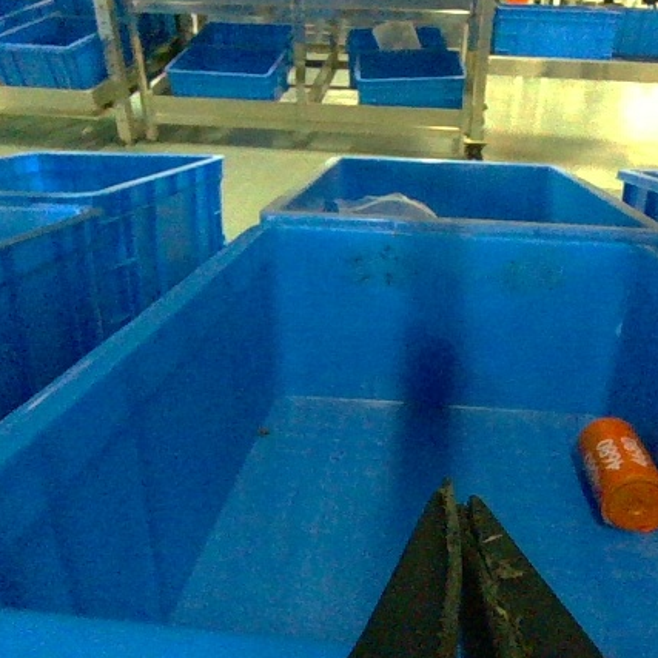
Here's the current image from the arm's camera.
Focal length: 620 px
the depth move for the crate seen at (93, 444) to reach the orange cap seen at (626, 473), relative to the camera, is farther
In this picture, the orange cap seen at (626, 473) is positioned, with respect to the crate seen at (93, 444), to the right.
